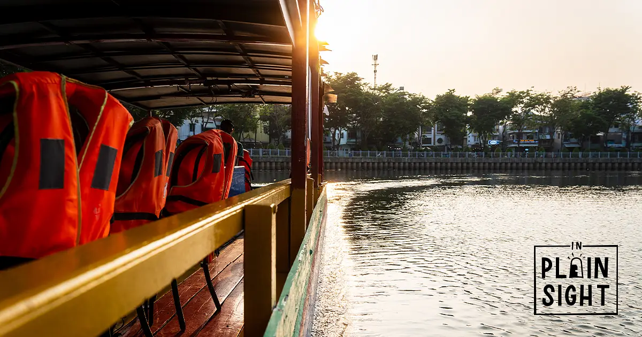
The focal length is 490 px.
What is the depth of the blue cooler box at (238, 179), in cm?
611.3
